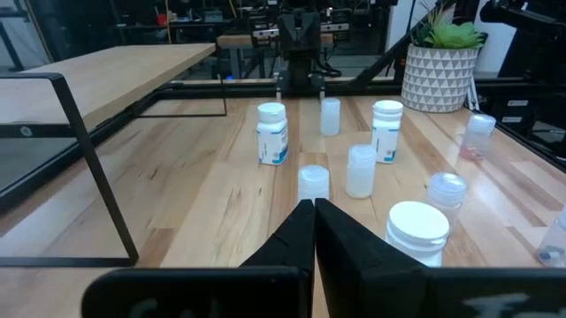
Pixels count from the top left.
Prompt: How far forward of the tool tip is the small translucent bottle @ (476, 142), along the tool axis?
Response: The axial distance from the jaws to the small translucent bottle @ (476, 142) is 30.3cm.

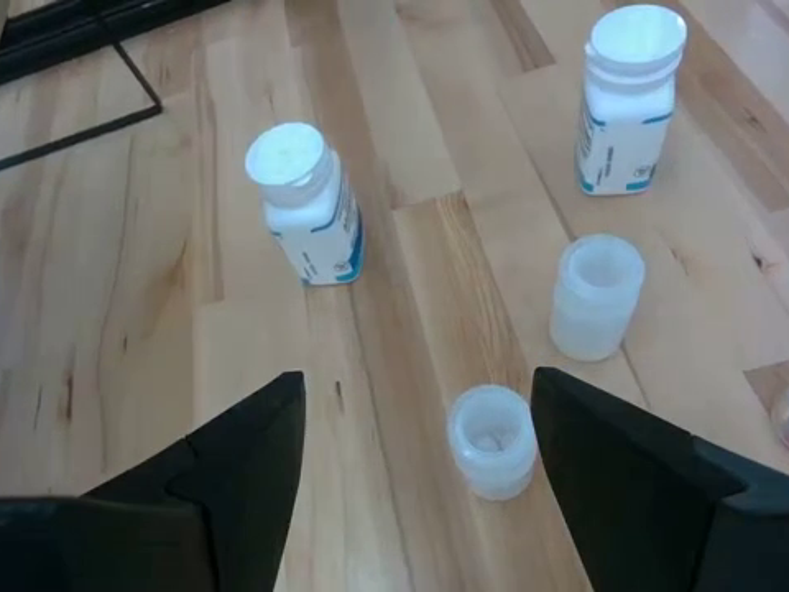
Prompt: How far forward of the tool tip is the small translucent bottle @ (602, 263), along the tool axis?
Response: The axial distance from the jaws to the small translucent bottle @ (602, 263) is 10.6cm.

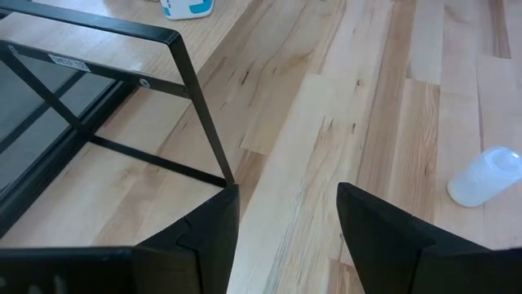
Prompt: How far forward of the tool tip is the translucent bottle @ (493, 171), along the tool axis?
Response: The axial distance from the jaws to the translucent bottle @ (493, 171) is 10.0cm.

